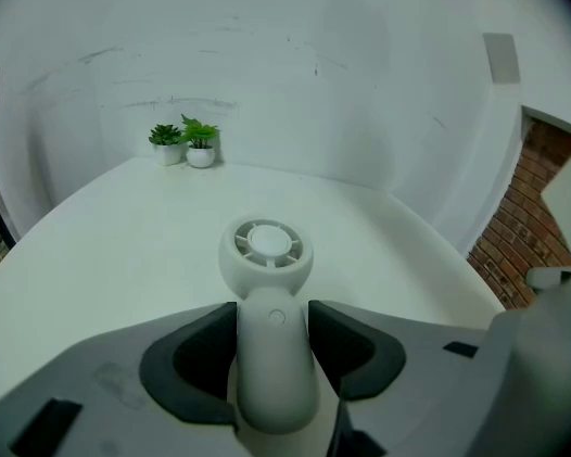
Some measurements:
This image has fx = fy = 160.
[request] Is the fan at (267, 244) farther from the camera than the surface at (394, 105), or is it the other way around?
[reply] I'd go with the surface at (394, 105).
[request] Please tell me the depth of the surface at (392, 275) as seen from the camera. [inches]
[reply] Maybe 7.1 inches.
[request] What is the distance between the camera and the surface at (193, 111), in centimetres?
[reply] It's about 27.4 centimetres away.
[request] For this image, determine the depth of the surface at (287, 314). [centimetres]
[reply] Roughly 8.2 centimetres.
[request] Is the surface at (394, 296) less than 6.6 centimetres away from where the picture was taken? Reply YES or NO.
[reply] NO.
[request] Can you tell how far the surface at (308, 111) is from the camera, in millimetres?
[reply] Roughly 325 millimetres from the viewpoint.
